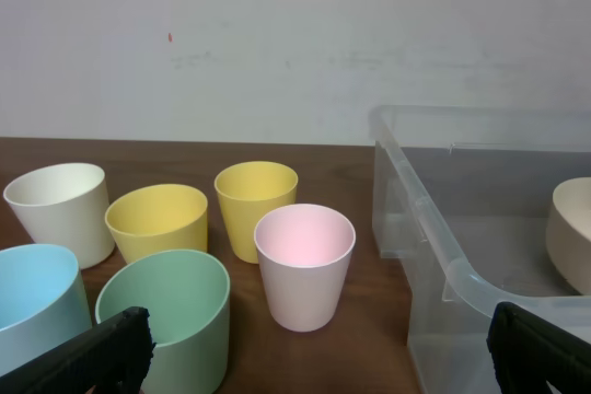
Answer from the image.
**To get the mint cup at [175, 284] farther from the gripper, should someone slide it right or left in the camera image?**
left

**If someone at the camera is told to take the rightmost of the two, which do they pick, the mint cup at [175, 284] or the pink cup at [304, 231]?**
the pink cup

